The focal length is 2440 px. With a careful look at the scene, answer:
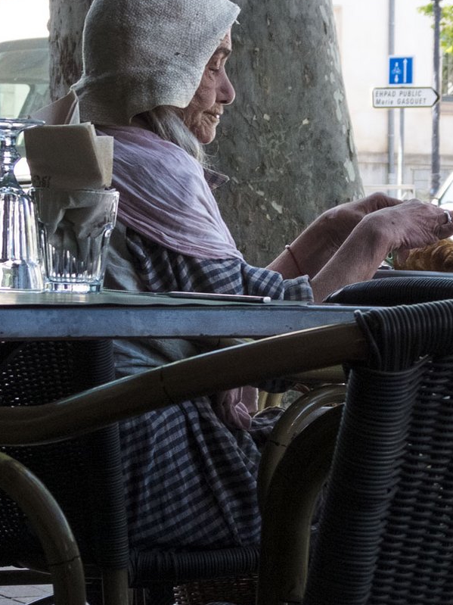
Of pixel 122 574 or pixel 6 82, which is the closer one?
pixel 122 574

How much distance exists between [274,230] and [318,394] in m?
5.74

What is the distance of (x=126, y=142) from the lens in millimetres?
4526

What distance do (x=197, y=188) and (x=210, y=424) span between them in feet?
1.83

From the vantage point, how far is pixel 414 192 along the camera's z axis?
47.9m

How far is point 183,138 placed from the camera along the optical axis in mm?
4860

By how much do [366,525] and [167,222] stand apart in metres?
2.40

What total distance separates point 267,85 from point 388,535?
7671 mm

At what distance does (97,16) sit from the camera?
4703 millimetres

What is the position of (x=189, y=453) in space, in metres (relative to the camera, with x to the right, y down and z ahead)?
(-0.06, 0.24, 3.96)

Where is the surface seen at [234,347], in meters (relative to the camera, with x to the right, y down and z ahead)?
(0.01, 0.04, 2.03)

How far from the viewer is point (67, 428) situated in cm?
230

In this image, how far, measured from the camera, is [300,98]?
9582 millimetres

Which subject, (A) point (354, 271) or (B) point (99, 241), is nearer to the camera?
(B) point (99, 241)

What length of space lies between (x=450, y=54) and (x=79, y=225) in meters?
54.3

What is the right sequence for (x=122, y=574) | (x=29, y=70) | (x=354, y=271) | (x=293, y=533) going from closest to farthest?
(x=293, y=533) → (x=122, y=574) → (x=354, y=271) → (x=29, y=70)

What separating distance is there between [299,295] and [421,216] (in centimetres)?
26

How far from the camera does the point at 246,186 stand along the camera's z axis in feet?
31.0

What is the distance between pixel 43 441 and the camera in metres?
2.35

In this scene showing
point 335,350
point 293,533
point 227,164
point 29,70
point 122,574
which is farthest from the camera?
point 29,70

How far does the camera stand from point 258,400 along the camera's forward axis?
5466 mm

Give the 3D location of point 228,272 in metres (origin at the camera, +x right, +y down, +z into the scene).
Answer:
(0.00, -0.05, 4.19)

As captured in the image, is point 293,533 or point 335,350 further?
point 293,533
